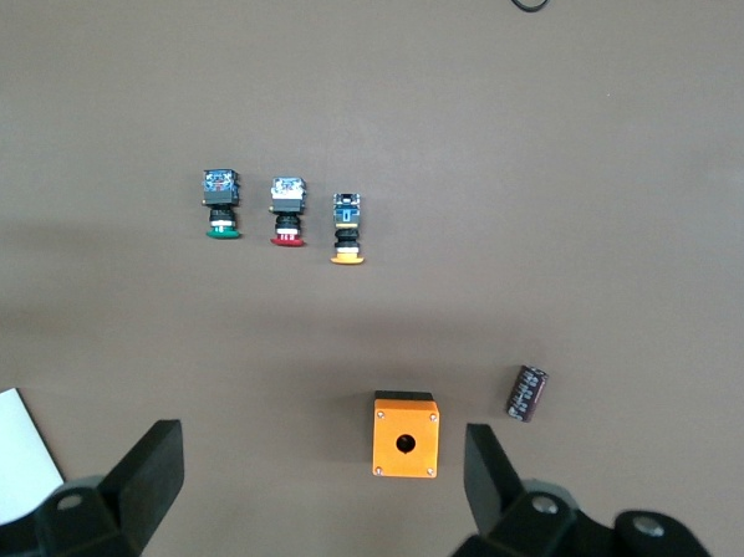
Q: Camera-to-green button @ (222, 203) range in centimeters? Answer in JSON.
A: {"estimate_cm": 55.6}
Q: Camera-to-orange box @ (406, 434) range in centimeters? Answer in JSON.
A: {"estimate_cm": 53.7}
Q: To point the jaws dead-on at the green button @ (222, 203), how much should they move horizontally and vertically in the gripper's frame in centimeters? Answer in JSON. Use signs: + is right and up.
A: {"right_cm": -14.5, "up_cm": 8.0}
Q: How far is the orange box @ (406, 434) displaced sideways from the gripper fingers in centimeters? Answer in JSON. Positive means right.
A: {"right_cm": 6.5}
